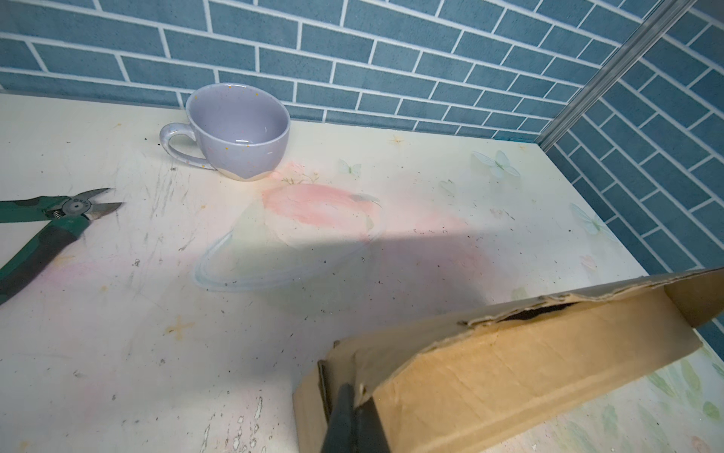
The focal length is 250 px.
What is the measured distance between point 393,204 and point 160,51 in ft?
1.34

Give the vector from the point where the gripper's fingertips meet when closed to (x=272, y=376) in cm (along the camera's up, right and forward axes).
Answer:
(-6.8, -7.8, 15.6)

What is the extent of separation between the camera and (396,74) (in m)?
0.48

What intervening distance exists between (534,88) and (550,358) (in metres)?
0.69

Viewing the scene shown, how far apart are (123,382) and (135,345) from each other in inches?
1.14

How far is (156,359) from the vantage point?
0.23 meters

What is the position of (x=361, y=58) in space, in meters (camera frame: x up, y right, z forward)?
(0.311, 0.015, 0.447)

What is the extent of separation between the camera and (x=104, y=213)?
0.29m

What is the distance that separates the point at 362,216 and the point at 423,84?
0.32 m

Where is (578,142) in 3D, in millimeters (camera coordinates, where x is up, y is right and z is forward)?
(261, 604, 677)

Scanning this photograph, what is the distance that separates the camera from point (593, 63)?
58.4cm

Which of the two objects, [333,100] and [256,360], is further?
[333,100]

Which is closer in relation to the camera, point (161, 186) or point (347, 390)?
point (347, 390)

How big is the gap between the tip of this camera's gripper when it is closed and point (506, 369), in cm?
8.7

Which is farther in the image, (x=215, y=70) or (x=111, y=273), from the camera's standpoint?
(x=215, y=70)

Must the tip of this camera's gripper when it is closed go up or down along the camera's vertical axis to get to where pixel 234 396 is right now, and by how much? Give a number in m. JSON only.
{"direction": "down", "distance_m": 0.077}

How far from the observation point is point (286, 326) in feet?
0.91

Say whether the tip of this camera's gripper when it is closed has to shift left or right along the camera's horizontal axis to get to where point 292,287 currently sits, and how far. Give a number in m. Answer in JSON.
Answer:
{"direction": "left", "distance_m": 0.071}

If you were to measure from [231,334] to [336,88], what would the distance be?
0.43 metres

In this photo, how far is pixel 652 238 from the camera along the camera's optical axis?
1.838ft

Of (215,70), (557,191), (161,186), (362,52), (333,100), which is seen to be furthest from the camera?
(557,191)

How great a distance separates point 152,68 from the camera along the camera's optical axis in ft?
1.27

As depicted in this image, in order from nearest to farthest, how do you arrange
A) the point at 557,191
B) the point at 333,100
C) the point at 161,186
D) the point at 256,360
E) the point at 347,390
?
the point at 347,390 < the point at 256,360 < the point at 161,186 < the point at 333,100 < the point at 557,191

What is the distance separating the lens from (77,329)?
9.02 inches

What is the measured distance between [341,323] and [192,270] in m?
0.17

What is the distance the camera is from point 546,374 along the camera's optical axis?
13.4cm

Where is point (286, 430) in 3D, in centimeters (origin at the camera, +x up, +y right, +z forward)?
(-15.5, -6.0, 23.1)
